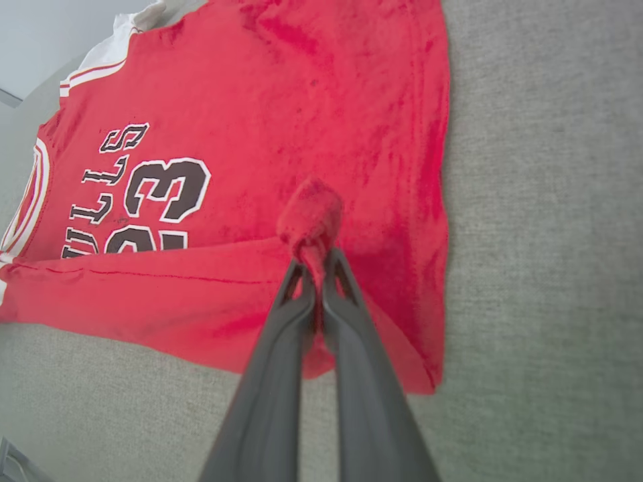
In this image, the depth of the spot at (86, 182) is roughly 27.3 cm.
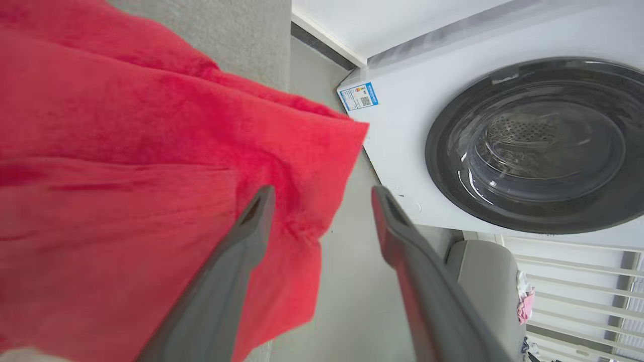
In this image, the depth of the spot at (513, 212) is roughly 68.9 cm.
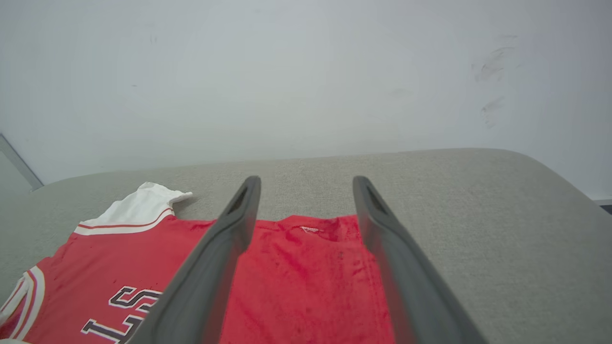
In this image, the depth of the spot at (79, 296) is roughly 24.7 cm.
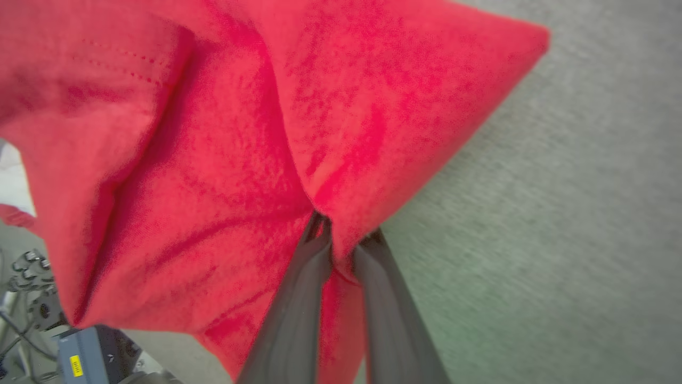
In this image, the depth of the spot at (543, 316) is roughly 9.0 cm.
